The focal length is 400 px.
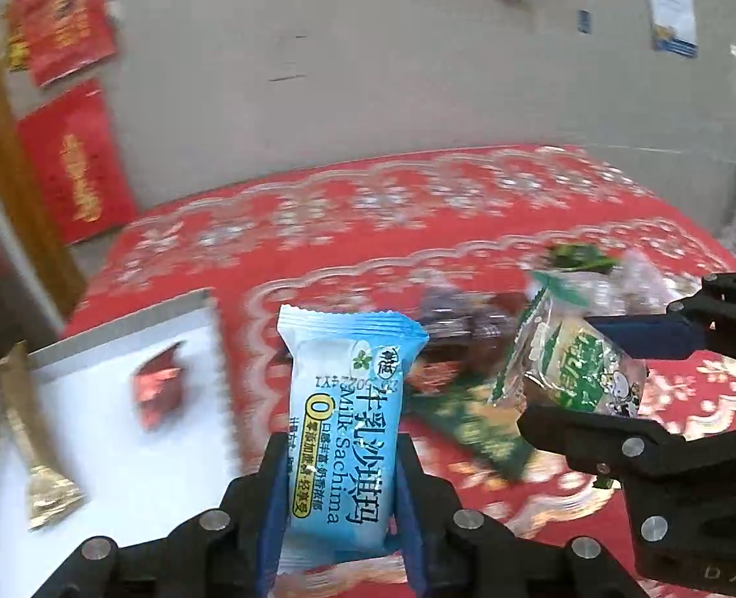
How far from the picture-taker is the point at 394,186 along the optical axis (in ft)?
1.744

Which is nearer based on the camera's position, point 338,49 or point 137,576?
point 137,576

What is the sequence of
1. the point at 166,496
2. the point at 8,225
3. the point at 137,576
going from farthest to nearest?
the point at 8,225 → the point at 166,496 → the point at 137,576

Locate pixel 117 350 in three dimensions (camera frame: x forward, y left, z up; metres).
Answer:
(0.296, 0.217, -0.040)

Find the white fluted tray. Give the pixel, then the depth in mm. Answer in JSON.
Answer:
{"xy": [171, 447], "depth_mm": 229}

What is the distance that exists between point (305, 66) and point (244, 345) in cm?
45.8

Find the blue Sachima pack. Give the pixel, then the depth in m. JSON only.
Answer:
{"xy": [346, 421], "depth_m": 0.109}

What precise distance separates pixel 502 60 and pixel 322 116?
0.330 m

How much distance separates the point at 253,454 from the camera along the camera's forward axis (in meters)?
0.227

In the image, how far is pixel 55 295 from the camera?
1.806ft

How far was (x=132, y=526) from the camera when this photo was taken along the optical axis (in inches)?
7.18

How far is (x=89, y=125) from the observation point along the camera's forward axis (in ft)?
1.565

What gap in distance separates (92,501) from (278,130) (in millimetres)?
564

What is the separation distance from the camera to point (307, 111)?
577 mm

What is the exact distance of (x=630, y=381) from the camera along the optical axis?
0.453 feet

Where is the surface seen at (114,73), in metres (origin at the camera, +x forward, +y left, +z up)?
(0.455, 0.378, 0.365)

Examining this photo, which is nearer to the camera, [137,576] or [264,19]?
[137,576]

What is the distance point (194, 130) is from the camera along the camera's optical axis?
55.0 cm

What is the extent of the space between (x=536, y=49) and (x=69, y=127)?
31.42 inches
